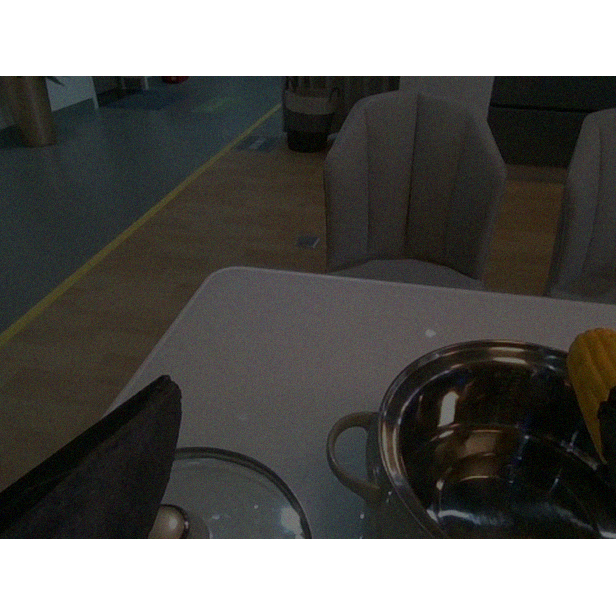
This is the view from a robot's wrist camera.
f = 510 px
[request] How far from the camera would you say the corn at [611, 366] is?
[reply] about 31.3 centimetres
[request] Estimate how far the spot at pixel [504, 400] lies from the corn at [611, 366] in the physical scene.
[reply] about 15.1 centimetres
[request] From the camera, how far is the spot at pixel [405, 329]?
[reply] about 73.6 centimetres
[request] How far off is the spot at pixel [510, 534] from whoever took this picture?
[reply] about 41.4 centimetres
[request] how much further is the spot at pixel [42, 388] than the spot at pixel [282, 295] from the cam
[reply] about 99.5 centimetres
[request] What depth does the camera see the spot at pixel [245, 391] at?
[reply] about 63.5 centimetres
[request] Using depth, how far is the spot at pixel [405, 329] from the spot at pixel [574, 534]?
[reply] about 37.3 centimetres
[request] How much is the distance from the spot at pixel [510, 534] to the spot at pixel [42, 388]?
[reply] about 176.0 centimetres
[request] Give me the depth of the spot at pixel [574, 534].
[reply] about 40.4 centimetres
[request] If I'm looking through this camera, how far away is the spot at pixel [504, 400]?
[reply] about 45.6 centimetres
